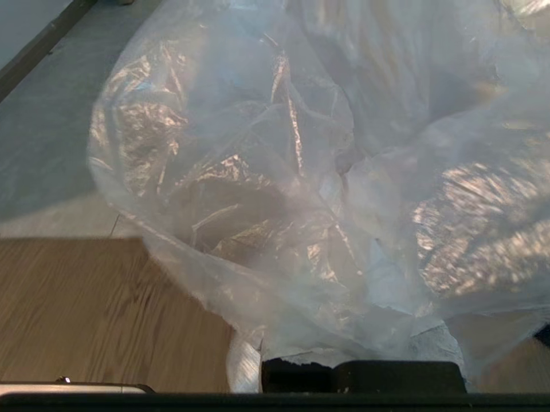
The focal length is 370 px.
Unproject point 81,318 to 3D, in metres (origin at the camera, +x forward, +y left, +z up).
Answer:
(0.795, 0.399, -0.233)

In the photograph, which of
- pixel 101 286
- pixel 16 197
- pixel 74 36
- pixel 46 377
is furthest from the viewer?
pixel 74 36

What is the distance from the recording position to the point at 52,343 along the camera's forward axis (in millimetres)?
765

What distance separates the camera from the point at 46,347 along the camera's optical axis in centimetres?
76.2

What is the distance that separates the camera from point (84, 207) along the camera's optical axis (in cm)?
100.5

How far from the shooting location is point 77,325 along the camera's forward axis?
2.573 feet

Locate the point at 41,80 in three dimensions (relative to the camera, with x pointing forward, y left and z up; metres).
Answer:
(1.466, 0.878, 0.473)

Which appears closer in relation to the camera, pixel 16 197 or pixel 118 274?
pixel 118 274

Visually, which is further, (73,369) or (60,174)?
(60,174)

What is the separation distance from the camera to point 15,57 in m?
1.472

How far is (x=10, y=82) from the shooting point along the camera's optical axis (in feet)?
4.717

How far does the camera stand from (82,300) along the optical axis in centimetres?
82.3

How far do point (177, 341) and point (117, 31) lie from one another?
1.537 meters

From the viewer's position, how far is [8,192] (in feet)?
3.509

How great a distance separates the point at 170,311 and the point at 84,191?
1.543ft

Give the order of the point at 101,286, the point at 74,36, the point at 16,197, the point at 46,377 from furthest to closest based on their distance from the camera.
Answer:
the point at 74,36
the point at 16,197
the point at 101,286
the point at 46,377

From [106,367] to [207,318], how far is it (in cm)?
20.1

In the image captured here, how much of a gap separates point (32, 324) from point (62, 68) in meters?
1.117

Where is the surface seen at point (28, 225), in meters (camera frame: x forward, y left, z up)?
(0.981, 0.618, -0.049)

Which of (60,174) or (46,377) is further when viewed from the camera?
(60,174)

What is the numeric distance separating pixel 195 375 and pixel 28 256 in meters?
0.523

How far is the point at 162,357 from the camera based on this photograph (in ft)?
2.374

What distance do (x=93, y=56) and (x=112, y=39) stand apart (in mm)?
164
